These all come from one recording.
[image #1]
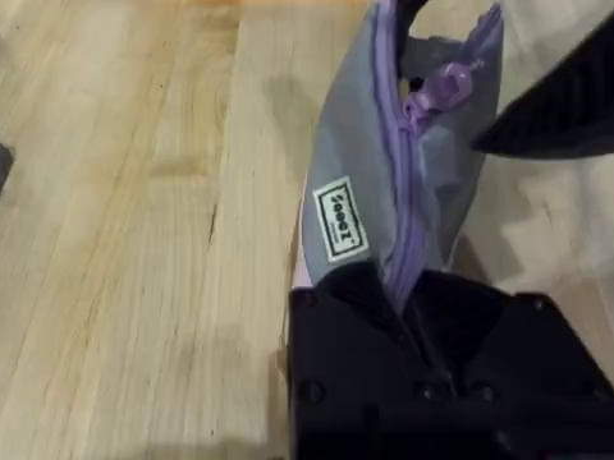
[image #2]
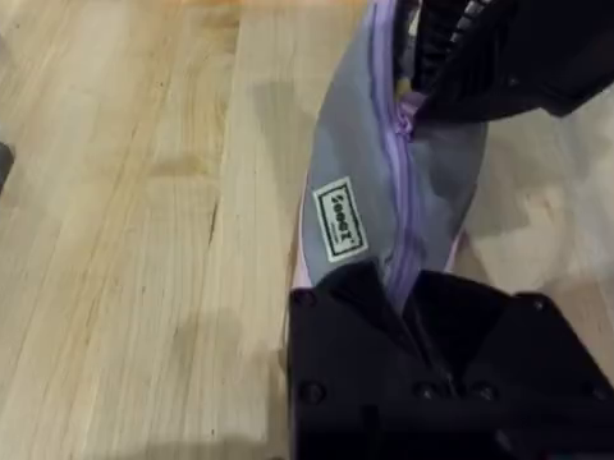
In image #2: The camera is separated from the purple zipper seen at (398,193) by 200 millimetres.
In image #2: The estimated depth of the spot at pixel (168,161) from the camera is 305 millimetres.
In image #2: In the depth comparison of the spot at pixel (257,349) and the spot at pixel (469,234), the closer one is the spot at pixel (257,349).
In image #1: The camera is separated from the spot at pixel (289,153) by 315 millimetres.
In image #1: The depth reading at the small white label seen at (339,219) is 219 millimetres.
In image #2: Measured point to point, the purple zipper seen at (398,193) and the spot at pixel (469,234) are 111 millimetres apart.
